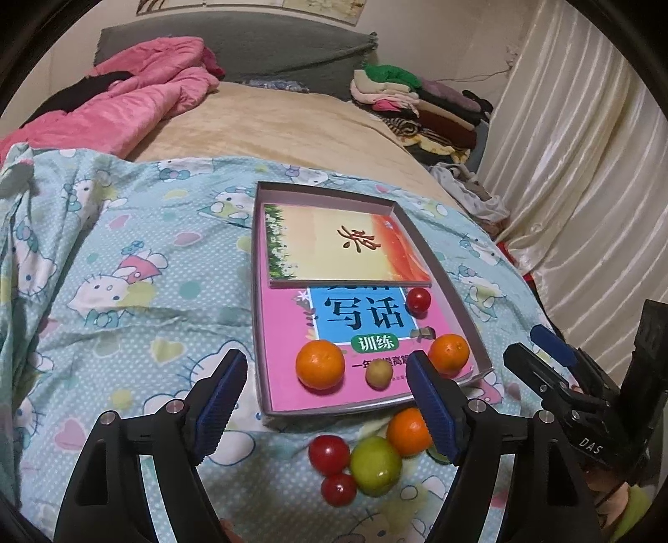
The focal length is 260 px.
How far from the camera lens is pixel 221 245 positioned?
266 mm

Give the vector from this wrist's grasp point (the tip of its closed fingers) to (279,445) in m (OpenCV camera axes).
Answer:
(-0.033, 0.076, 0.021)

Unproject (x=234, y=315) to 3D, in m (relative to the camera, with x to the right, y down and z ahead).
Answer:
(-0.082, 0.026, 0.214)

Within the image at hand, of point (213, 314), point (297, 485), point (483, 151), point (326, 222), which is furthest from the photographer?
point (483, 151)

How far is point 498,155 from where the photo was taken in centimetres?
133.0

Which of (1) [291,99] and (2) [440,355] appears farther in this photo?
(1) [291,99]

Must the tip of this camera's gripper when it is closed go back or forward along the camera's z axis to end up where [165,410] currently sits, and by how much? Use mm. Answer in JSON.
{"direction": "back", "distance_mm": 64}

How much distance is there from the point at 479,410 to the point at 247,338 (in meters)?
0.187

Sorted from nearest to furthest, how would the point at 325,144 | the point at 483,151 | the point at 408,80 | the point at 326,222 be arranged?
the point at 326,222
the point at 325,144
the point at 408,80
the point at 483,151

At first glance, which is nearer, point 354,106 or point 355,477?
point 355,477

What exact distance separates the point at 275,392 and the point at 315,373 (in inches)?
1.42

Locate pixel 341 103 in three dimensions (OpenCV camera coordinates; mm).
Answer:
(78, -1121, 1299)

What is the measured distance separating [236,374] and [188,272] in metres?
0.168

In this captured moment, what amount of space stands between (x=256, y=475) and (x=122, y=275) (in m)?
0.215

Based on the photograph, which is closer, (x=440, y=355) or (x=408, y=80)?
(x=440, y=355)

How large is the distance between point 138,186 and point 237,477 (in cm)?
39.3

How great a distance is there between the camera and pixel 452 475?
0.172 m

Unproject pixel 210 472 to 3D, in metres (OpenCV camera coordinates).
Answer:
(-0.077, 0.121, 0.122)

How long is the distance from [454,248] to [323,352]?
1.149 feet

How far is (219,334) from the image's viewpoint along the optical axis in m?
0.200

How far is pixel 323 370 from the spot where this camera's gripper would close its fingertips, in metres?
0.055

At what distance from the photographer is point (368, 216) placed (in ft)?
1.246

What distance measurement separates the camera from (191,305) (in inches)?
8.08

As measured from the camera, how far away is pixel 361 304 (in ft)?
0.882

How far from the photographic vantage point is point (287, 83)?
127.9 cm

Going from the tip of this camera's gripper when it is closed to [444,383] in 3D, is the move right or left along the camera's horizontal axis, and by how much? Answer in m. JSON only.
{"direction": "right", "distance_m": 0.044}

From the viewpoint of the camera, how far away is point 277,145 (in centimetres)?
52.2
